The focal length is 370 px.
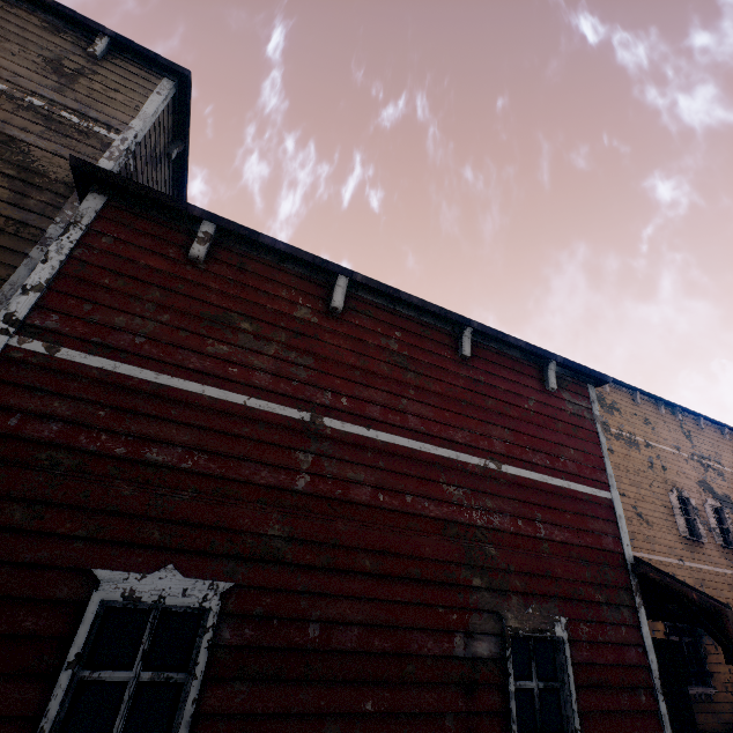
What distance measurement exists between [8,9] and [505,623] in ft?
37.2

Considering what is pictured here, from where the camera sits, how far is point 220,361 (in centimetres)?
404

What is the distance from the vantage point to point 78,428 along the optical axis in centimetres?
324

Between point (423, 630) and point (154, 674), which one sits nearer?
point (154, 674)

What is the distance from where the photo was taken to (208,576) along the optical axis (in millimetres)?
3185

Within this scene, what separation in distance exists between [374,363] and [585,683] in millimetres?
4465

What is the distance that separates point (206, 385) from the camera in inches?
151

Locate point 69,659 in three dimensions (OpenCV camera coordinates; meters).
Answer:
(-2.10, 2.07, 2.62)

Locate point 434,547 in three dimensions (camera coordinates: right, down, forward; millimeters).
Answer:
(762, 2040, 4167)

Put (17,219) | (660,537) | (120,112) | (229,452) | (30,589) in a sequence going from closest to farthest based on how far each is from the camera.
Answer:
(30,589)
(229,452)
(17,219)
(120,112)
(660,537)

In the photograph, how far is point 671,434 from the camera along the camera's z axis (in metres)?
14.7

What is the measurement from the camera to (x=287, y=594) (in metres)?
3.39

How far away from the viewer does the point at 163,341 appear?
385 centimetres

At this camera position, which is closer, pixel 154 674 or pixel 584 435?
pixel 154 674

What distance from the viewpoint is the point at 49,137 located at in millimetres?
5275

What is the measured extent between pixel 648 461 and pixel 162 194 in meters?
16.3

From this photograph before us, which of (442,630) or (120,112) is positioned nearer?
(442,630)

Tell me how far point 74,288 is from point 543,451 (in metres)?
6.23

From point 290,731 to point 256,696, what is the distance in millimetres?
398

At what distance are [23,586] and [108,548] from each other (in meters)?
0.52

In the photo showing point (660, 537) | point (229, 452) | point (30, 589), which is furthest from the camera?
point (660, 537)

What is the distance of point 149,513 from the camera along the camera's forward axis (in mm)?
3189

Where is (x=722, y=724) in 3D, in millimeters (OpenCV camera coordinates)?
(9445, 9508, 9824)
